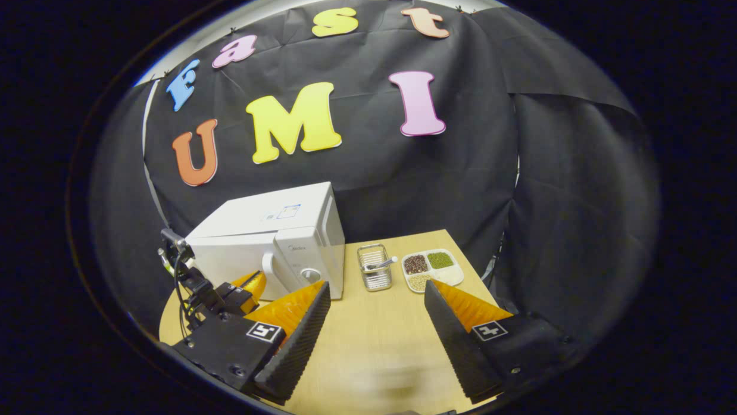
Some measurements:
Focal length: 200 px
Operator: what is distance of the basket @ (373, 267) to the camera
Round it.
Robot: 20 in
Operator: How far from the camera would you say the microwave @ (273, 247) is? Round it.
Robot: 13 in
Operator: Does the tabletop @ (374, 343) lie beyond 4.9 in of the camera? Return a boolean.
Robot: true
